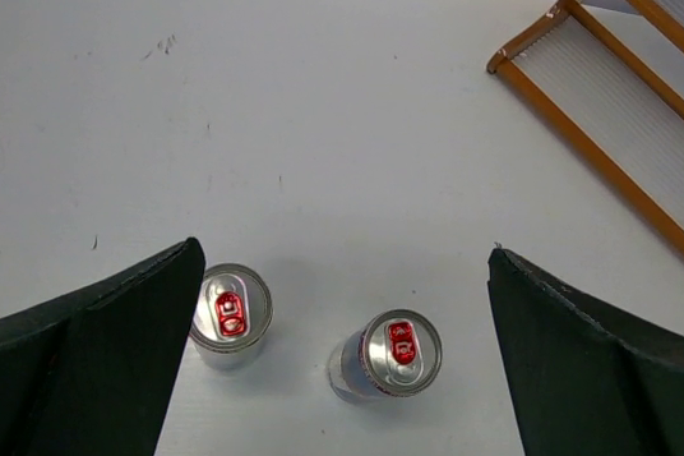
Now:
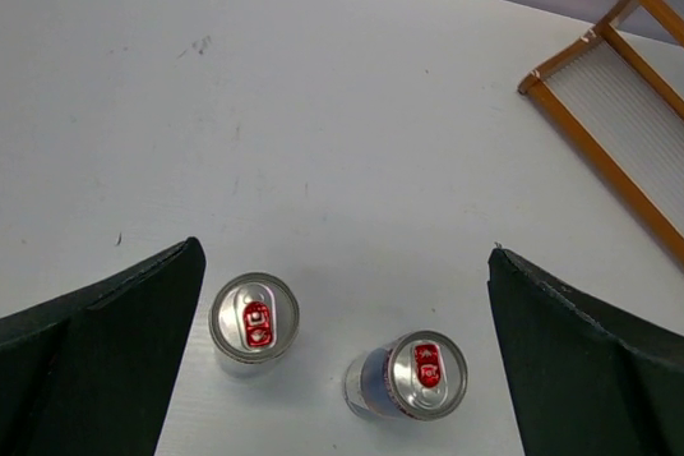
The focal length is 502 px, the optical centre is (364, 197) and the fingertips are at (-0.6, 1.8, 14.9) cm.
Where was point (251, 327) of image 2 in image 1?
[224, 317]
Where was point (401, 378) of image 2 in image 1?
[376, 357]
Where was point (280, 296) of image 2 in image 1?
[251, 286]
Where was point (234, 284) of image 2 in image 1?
[206, 275]
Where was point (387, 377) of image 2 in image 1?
[362, 357]
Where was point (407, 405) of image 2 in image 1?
[384, 383]
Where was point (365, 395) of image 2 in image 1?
[347, 378]
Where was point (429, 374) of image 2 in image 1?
[404, 352]
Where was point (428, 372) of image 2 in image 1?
[402, 349]
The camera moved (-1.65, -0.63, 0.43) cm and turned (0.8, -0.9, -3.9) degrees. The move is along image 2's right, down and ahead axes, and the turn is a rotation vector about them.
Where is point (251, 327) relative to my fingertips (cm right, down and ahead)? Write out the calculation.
Match in image 1: (224, 317)
Lens distortion: small
Without the rotation = (224, 317) rotated by (-0.8, 0.9, 3.9) degrees = (224, 314)
Parallax in x = 224 - 251 = -27 px
Pixels from centre = 224 - 364 = -140 px
Depth = (focal length * move right - pixels from centre * move ahead) / parallax = (502 * (-1.65) - (-140) * 0.43) / (-27) = (-828.3 - (-60.2)) / (-27) = -768.1 / (-27) = 28.4 cm
Right of the camera = (x - centre x) * depth / focal length = (251 - 364) * 28.4 / 502 = -6.4 cm
Down from the camera = (y - centre y) * depth / focal length = (327 - 197) * 28.4 / 502 = 7.4 cm
From the fingertips = (right, down, depth) - fingertips = (-6.4, 7.4, 28.4) - (-0.6, 1.8, 14.9) = (-5.8, 5.6, 13.5) cm
Between the fingers? no
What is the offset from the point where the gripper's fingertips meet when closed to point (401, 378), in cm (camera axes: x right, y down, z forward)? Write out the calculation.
Match in image 1: (376, 357)
Lens distortion: small
Without the rotation = (376, 357) rotated by (-0.8, 0.9, 3.9) degrees = (373, 366)
Parallax in x = 373 - 401 = -28 px
Pixels from centre = 373 - 364 = 9 px
Depth = (focal length * move right - pixels from centre * move ahead) / parallax = (502 * (-1.65) - 9 * 0.43) / (-28) = (-828.3 - 3.87) / (-28) = -832.17 / (-28) = 29.7 cm
Right of the camera = (x - centre x) * depth / focal length = (401 - 364) * 29.7 / 502 = 2.2 cm
Down from the camera = (y - centre y) * depth / focal length = (378 - 197) * 29.7 / 502 = 10.7 cm
From the fingertips = (right, down, depth) - fingertips = (2.2, 10.7, 29.7) - (-0.6, 1.8, 14.9) = (2.8, 8.9, 14.8) cm
Between the fingers? no
